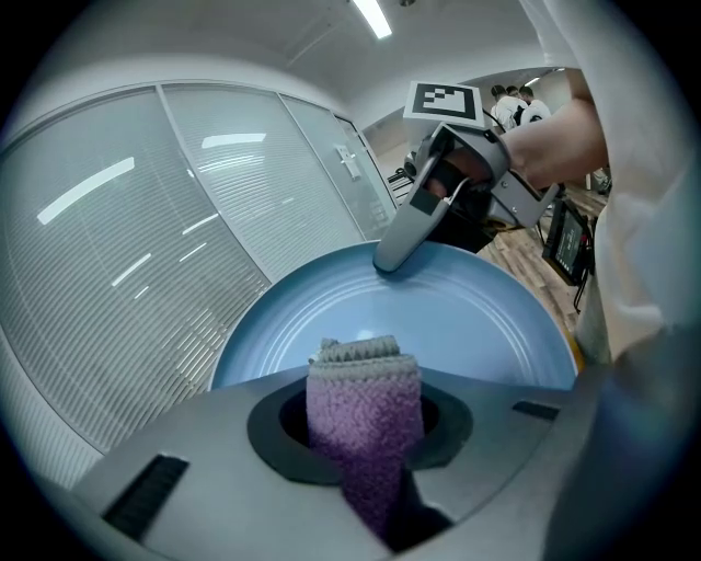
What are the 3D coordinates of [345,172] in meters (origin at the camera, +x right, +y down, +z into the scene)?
(-0.085, -1.209, 1.696)

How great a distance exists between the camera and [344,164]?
1.716 metres

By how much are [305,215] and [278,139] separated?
660 millimetres

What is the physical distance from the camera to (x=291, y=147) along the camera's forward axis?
3.504ft

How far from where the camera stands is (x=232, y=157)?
67.8cm

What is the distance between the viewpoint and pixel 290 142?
41.83 inches

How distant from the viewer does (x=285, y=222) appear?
93.1cm

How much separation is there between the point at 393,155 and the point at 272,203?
12.546ft

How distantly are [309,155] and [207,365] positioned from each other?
1619mm

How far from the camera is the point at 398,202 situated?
3.304 m

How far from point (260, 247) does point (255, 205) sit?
0.801 ft

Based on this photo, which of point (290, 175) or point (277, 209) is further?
point (290, 175)

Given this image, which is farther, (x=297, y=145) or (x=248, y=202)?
(x=297, y=145)

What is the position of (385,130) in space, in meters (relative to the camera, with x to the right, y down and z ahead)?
(0.670, -3.103, 2.757)

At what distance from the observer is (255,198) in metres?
0.786

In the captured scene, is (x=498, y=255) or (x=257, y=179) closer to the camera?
(x=257, y=179)

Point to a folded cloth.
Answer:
[363, 393]

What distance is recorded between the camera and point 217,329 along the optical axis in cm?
55.4
